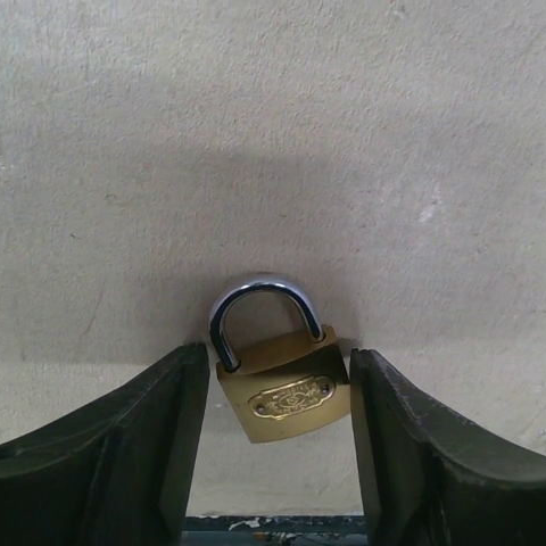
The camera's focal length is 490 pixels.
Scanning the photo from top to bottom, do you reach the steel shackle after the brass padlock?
No.
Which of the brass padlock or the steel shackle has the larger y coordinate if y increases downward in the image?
The brass padlock.
